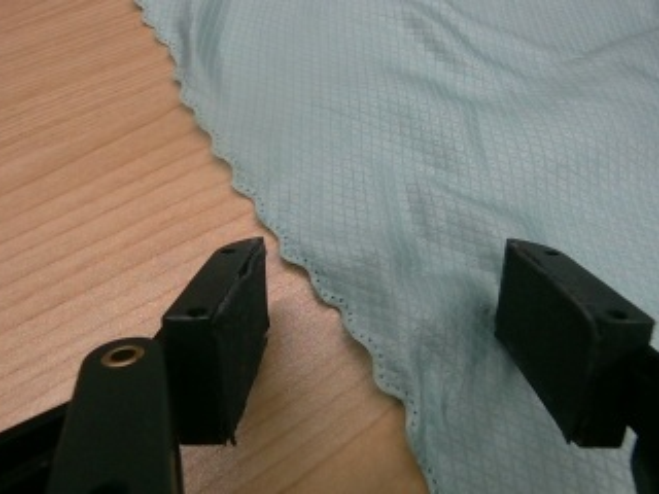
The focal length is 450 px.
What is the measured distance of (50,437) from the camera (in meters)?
0.063

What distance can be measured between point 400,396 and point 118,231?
86mm

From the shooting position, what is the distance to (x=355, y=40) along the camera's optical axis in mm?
164

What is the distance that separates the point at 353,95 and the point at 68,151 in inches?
3.59

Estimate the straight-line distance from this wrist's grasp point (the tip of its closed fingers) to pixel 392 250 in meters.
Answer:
0.010

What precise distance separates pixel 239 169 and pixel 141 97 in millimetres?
49

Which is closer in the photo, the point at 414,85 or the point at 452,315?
the point at 452,315

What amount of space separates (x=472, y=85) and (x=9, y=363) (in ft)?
0.505

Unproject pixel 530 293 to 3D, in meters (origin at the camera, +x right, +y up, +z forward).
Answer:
(0.036, -0.008, 0.080)

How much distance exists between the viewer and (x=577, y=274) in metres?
0.076

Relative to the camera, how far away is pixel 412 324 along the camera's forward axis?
10.8 centimetres

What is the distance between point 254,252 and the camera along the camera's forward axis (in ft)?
0.290

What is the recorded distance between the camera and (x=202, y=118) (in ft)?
0.475

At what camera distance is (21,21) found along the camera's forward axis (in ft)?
0.571

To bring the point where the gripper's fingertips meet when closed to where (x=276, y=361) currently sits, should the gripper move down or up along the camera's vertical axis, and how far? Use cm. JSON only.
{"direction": "down", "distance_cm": 1.9}

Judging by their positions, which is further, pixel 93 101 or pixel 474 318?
pixel 93 101

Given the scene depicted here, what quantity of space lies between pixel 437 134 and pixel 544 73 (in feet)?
0.157

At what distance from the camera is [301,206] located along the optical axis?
0.413ft

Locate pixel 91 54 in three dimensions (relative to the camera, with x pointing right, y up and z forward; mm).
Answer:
(-86, 70, 163)

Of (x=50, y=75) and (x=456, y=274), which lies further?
(x=50, y=75)

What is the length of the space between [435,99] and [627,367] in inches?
4.20

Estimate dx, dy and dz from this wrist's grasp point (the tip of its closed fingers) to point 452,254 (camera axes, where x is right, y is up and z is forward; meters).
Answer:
(0.020, 0.006, 0.004)

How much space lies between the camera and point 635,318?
63mm

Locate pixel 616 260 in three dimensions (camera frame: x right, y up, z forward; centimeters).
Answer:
(7.6, -0.4, 11.5)

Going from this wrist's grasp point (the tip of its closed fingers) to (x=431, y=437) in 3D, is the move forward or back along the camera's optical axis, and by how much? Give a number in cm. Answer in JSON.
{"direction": "back", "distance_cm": 1.9}
